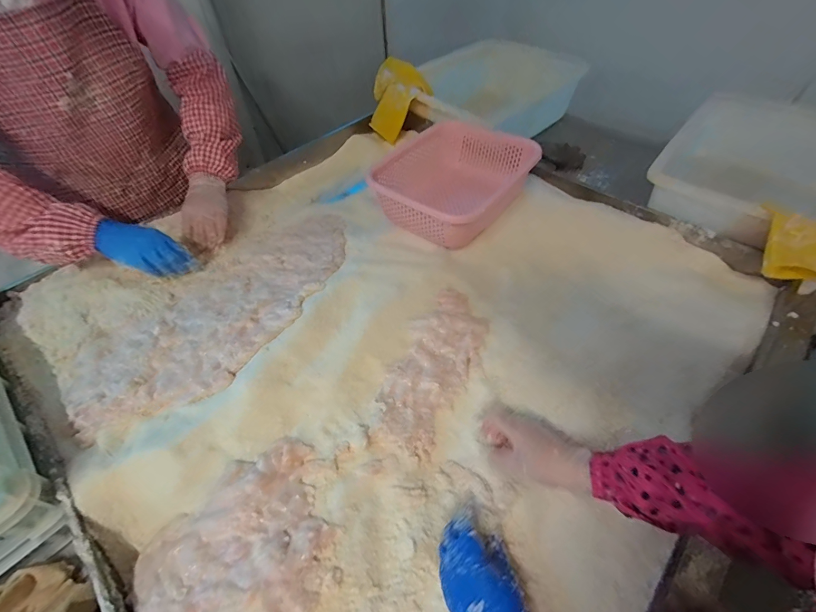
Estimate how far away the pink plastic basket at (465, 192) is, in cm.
78.7
